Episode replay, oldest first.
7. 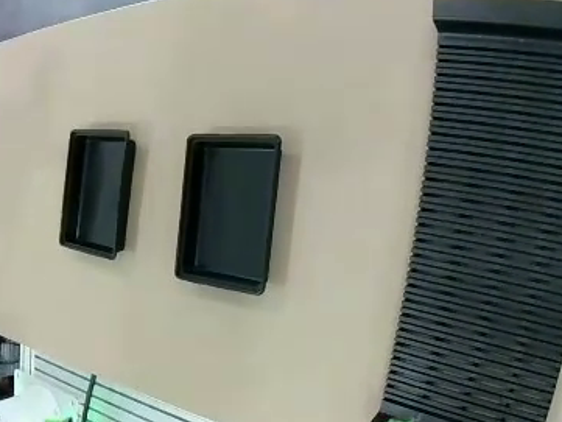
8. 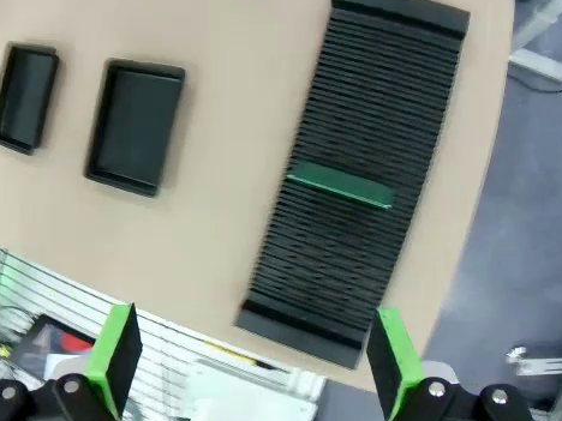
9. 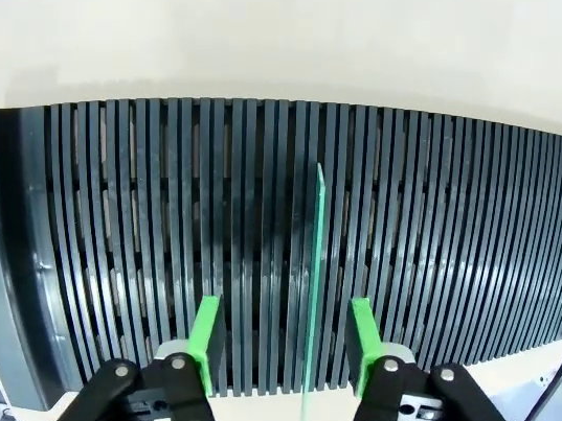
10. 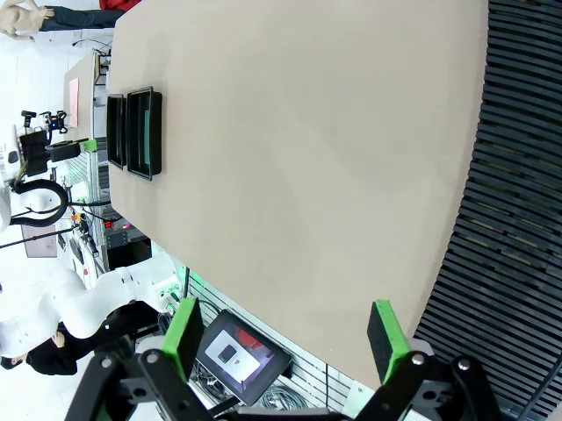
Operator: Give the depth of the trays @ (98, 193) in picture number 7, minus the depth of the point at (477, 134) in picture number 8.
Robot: 0.325 meters
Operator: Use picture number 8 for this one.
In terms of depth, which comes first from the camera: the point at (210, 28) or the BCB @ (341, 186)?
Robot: the BCB @ (341, 186)
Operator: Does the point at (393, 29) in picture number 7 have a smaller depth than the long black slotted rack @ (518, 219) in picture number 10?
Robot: nope
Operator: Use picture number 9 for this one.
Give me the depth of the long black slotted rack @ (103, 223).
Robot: 0.180 meters
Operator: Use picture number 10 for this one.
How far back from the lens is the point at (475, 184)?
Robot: 0.215 meters
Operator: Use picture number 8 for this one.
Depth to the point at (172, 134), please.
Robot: 0.588 meters
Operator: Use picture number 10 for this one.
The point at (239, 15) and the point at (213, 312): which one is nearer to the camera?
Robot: the point at (239, 15)
